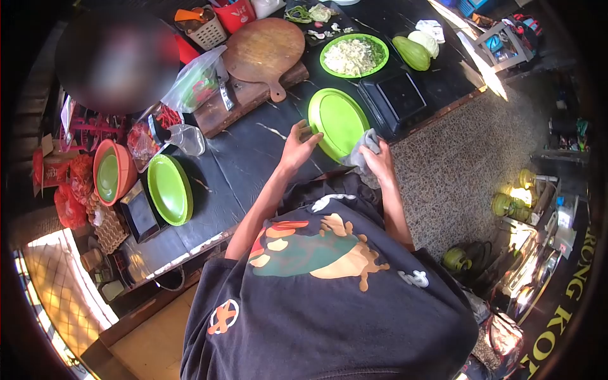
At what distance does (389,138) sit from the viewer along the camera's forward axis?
1.783ft

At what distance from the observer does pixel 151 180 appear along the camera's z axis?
0.506 metres

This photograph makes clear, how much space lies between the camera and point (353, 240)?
0.907 feet

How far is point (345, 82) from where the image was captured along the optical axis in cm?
53.2

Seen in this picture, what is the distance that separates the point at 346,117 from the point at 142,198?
725 millimetres

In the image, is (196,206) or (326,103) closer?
(326,103)

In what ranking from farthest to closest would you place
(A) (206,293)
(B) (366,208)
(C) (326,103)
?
(C) (326,103)
(B) (366,208)
(A) (206,293)

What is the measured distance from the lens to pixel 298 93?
542 mm

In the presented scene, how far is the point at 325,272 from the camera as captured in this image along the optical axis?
0.739ft

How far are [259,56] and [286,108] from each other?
190 mm

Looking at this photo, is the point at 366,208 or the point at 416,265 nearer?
the point at 416,265

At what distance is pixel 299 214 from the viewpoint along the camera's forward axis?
0.391m

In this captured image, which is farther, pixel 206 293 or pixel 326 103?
pixel 326 103

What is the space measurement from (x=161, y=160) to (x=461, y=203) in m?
2.129

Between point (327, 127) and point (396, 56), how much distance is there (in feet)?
1.273

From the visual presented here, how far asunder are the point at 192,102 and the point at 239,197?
336mm

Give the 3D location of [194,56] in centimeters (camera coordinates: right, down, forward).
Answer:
(-37.9, -44.9, 46.3)

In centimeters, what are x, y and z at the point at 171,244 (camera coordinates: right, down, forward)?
(-51.6, 21.5, 59.1)

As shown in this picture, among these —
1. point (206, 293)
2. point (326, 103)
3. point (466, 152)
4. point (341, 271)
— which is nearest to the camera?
point (341, 271)

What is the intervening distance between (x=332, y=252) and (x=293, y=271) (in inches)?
2.28

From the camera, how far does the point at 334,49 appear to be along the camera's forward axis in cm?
48.9

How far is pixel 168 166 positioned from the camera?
503 millimetres

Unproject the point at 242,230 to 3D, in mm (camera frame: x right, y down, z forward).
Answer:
(-134, 89, 389)
